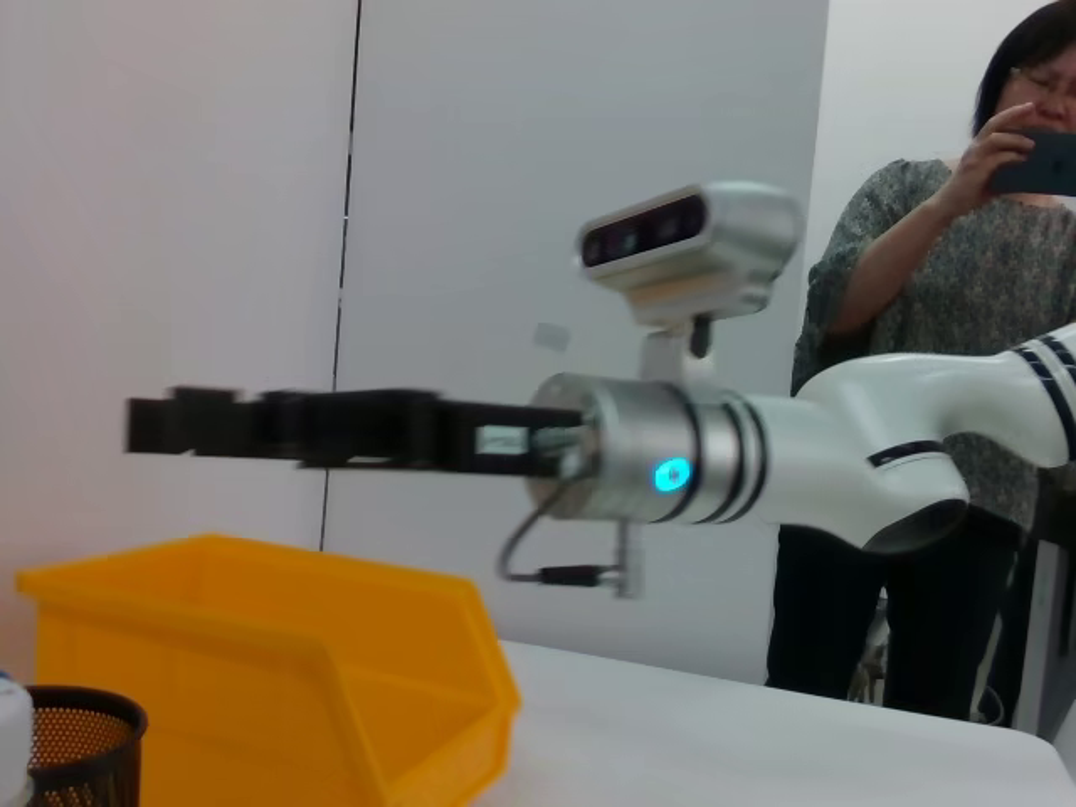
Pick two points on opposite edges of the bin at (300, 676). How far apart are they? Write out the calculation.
Physical span ~ 23.2 cm
Edges: (39, 671), (508, 671)
Apparent span = 508 - 39 = 469 px
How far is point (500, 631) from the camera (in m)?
0.898
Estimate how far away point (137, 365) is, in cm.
67.1
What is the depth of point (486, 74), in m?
0.897
